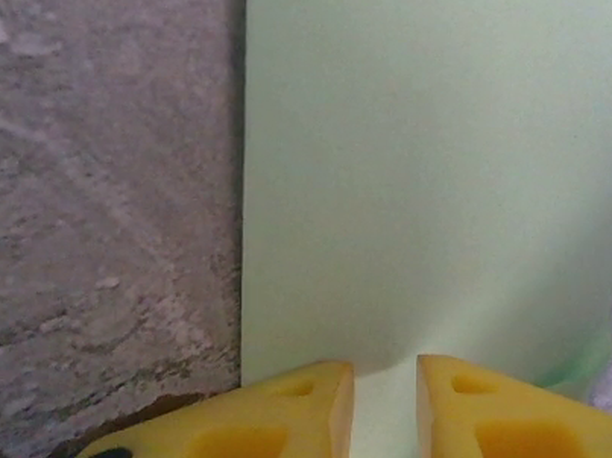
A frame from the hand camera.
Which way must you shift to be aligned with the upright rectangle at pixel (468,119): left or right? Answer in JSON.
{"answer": "right"}
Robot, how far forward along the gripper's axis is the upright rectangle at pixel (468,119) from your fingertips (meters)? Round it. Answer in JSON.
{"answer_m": 0.01}
